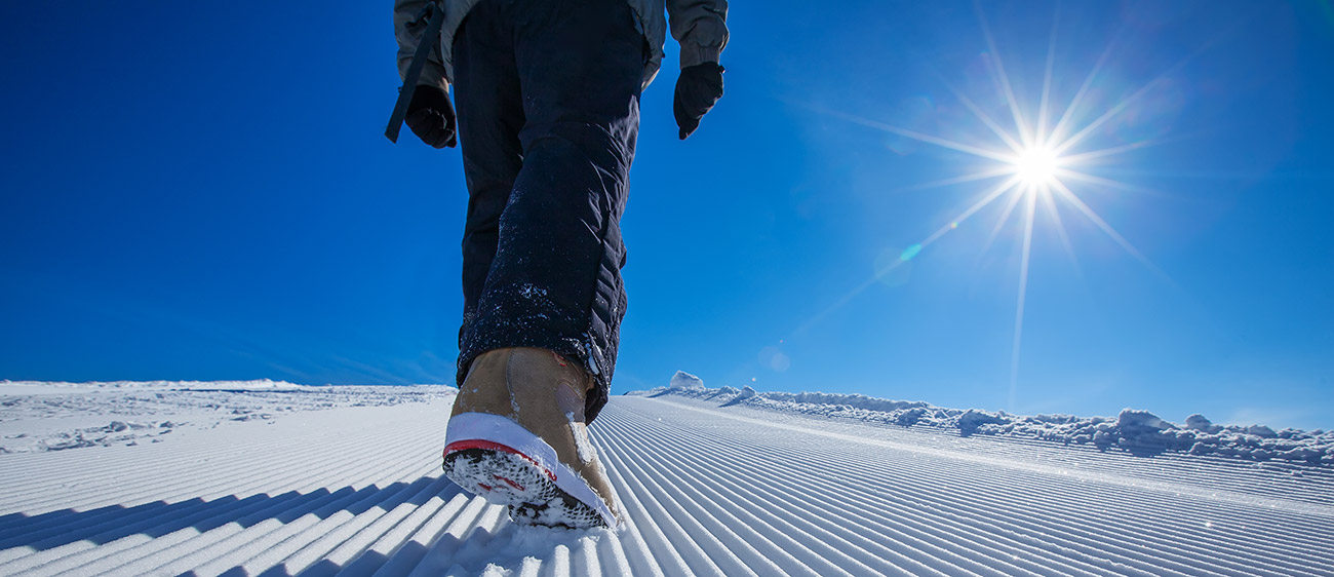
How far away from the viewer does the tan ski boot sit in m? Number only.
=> 0.646
